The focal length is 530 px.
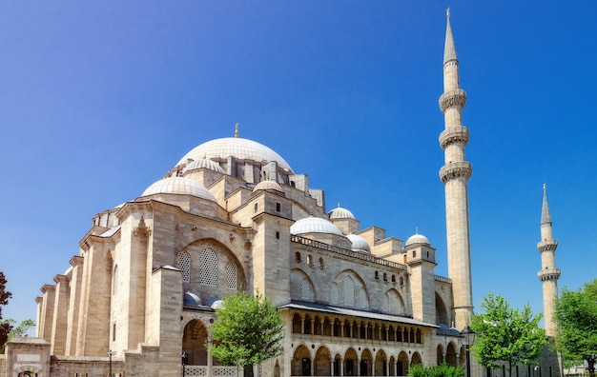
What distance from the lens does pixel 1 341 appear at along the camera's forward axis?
90.0 ft

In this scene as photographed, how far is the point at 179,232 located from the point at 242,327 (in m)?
6.00

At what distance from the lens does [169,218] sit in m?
23.7

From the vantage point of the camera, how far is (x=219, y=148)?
40938 millimetres

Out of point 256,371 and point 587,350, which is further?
point 587,350

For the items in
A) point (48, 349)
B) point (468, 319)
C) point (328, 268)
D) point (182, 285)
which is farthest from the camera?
point (468, 319)

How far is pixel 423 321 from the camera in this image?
3447cm

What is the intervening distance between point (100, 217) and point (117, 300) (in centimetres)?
1604

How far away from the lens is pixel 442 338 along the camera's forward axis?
114 feet

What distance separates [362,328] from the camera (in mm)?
29875

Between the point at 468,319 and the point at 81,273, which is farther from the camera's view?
the point at 468,319

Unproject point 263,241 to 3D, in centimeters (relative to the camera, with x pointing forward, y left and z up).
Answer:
(2606, 170, -258)

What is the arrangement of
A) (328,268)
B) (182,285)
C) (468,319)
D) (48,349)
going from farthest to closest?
(468,319)
(328,268)
(182,285)
(48,349)

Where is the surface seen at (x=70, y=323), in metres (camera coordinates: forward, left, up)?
(30.11, 12.87, -7.60)

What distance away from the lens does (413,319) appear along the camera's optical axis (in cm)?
3462

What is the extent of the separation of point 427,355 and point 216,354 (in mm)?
17495

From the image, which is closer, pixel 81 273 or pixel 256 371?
pixel 256 371

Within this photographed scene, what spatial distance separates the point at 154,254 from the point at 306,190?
61.8ft

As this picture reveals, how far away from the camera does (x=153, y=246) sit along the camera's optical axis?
22.9 metres

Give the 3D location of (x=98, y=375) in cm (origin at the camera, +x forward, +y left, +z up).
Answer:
(1909, 714, -670)

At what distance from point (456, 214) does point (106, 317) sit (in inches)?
978

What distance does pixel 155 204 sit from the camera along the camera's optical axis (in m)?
23.2

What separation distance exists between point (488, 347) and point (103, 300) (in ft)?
63.2
